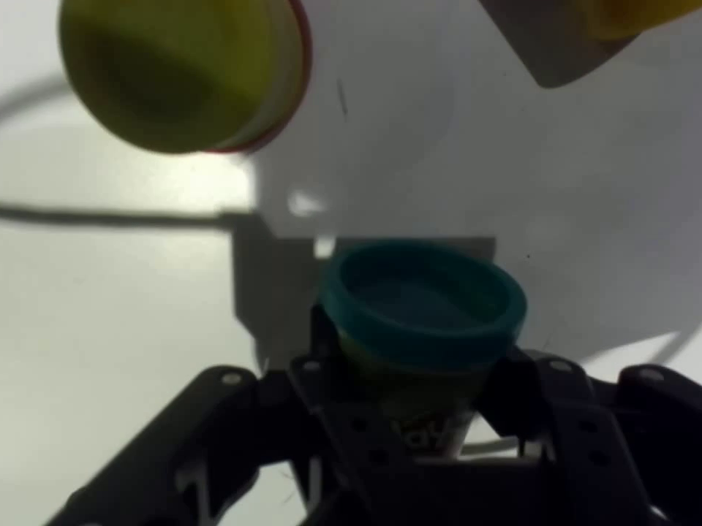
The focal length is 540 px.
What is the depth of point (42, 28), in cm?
14.3
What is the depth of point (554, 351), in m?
0.18
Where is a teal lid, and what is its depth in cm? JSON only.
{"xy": [427, 304], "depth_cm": 14.8}
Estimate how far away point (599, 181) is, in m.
0.16
